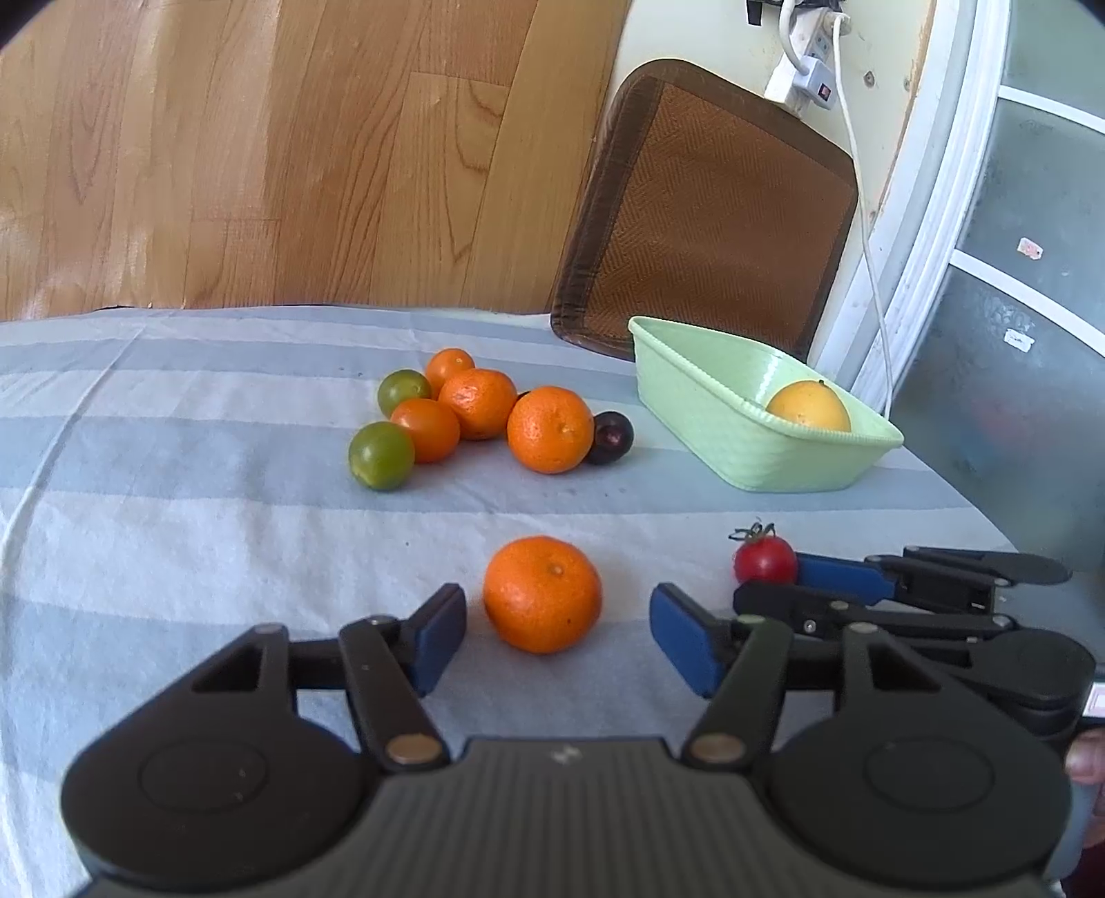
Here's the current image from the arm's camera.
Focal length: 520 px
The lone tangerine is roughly 1.4in across.
